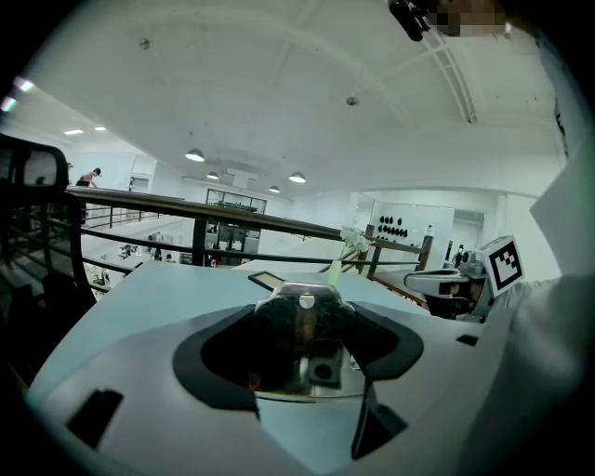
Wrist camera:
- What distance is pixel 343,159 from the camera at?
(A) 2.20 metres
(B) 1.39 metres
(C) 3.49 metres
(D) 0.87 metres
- C
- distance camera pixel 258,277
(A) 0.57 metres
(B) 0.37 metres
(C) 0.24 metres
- A
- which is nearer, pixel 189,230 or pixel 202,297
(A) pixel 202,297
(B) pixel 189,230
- A
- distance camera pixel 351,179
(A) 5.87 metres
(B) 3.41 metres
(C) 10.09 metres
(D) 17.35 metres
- B
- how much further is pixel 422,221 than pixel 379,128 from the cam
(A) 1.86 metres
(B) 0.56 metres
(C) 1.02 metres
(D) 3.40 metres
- C
